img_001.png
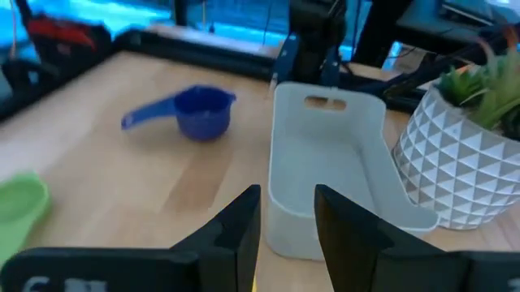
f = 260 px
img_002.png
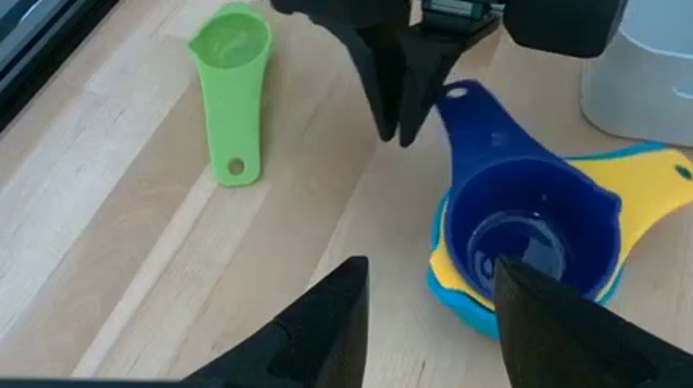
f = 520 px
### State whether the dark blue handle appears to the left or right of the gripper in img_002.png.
Right

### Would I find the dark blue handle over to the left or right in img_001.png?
Left

